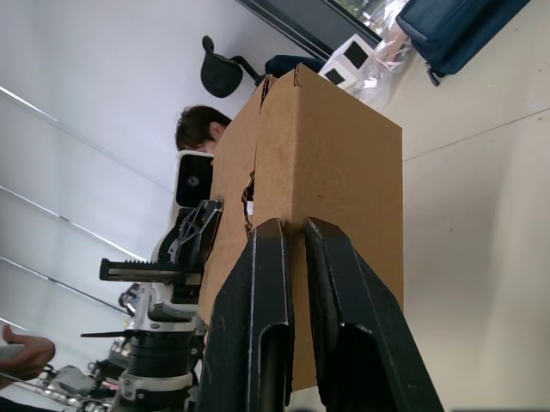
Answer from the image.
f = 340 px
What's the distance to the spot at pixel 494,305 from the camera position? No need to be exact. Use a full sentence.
From the lens, the spot at pixel 494,305 is about 0.20 m away.
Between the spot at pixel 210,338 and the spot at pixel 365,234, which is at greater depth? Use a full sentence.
Looking at the spot at pixel 210,338 and the spot at pixel 365,234, the one further back is the spot at pixel 365,234.
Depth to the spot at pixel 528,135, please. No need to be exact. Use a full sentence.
The distance from the camera to the spot at pixel 528,135 comes out to 0.23 m.
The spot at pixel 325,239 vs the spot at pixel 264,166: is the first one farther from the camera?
no
